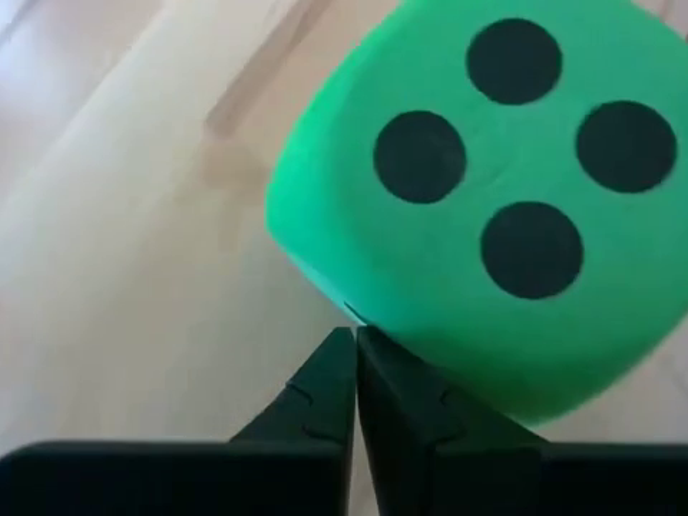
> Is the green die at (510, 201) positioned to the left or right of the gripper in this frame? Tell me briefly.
To grasp the green die at (510, 201), the jaws have to slide right.
